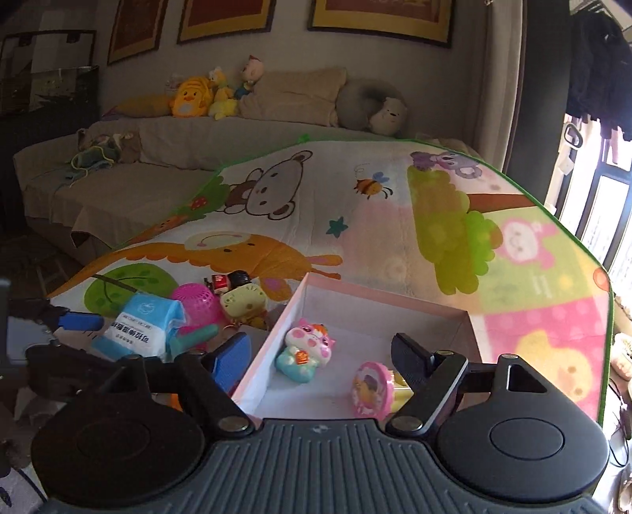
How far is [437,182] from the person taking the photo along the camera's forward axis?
1.706ft

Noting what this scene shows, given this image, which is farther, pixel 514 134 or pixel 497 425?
pixel 514 134

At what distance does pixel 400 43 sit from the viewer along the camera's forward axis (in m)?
1.055

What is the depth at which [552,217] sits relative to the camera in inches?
16.24

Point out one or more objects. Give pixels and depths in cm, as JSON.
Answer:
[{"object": "round pink cartoon-faced toy", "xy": [373, 389], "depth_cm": 24.0}, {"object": "open pink cardboard box", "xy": [379, 302], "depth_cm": 33.7}, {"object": "pink pig-shaped toy", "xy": [306, 349], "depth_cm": 28.4}]

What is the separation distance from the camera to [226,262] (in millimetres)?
470

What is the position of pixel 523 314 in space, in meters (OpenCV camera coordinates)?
(0.300, 0.070, 0.356)

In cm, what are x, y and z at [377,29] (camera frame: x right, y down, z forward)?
(26.7, -112.3, 104.1)

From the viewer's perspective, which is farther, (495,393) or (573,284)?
(573,284)

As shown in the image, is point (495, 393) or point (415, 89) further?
point (415, 89)

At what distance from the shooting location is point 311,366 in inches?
10.92

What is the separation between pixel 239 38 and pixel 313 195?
1.337m

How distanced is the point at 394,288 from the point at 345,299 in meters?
0.143

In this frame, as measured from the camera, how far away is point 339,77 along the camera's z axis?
1.156 metres

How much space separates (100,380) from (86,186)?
4.747 ft

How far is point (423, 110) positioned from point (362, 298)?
117.6 cm

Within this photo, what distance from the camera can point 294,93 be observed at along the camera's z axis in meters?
1.185

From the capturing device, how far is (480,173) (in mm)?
507
